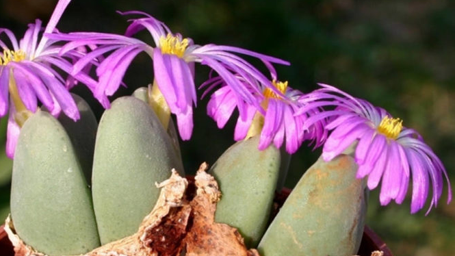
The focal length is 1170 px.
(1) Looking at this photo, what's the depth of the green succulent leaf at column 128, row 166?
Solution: 176 millimeters
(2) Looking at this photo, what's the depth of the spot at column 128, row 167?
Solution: 176 millimeters
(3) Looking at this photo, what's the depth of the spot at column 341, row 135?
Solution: 173 millimeters
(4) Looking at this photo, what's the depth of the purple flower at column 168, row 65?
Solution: 174 millimeters
